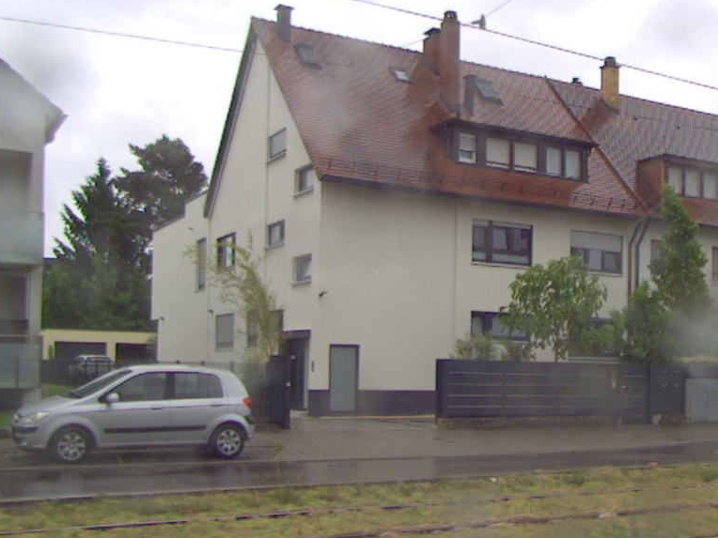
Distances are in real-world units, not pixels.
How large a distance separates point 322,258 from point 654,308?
9.68 metres

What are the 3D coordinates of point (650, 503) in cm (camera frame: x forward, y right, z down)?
(970, 318, 246)

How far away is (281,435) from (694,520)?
10.2 meters

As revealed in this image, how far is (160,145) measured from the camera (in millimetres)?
69325

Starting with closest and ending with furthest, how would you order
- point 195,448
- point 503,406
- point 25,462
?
point 25,462 → point 195,448 → point 503,406

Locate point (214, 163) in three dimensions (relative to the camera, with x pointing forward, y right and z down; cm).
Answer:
(3478, -518, -363)

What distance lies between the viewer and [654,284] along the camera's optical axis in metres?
26.6

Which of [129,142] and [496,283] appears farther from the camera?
[129,142]

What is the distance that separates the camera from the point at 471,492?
416 inches

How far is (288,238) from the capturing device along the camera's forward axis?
28.1 meters

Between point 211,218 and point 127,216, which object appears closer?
point 211,218

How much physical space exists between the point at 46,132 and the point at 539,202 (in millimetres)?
14558

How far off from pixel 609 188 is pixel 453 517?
23.8 meters

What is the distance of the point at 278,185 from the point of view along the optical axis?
29123mm

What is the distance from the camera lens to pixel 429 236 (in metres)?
27.8

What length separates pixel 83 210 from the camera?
78322mm

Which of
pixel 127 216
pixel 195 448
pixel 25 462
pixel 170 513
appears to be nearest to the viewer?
pixel 170 513

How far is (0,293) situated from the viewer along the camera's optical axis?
953 inches

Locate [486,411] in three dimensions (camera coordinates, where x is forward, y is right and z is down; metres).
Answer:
(22.47, 3.16, 3.38)

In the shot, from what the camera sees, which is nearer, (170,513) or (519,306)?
(170,513)

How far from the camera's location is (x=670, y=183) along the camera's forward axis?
33.0 m

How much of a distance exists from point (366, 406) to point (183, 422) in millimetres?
11812

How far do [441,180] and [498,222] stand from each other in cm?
268
